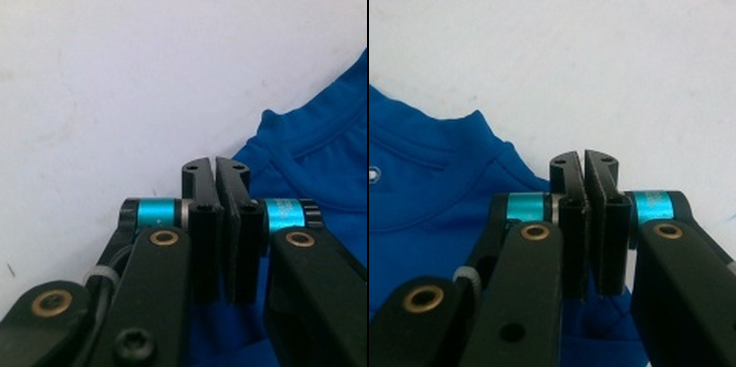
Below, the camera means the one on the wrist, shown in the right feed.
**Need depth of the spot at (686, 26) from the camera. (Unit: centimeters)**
21.6

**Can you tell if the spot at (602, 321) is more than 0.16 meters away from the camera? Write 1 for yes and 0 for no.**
0

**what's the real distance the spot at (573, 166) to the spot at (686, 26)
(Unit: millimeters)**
167

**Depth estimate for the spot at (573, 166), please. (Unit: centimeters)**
10.7

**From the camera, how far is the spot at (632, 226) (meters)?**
0.087

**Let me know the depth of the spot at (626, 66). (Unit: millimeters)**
198

